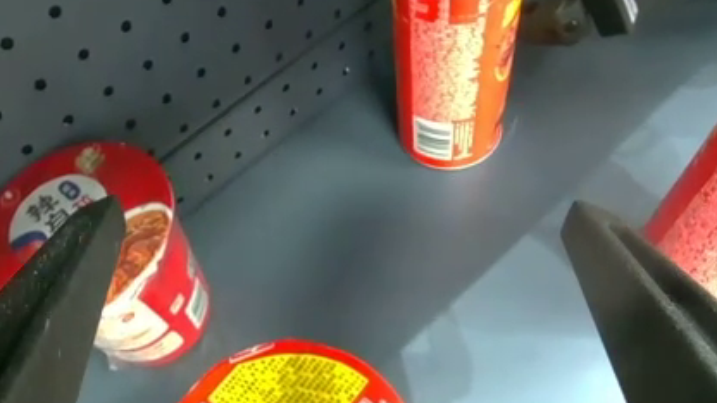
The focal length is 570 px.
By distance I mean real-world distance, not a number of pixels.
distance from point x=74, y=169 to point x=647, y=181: 0.329 m
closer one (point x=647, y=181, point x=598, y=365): Point x=598, y=365
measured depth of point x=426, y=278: 0.334 m
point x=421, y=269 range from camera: 0.337 m
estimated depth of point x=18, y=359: 0.076 m
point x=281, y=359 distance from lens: 0.204 m
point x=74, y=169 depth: 0.262 m
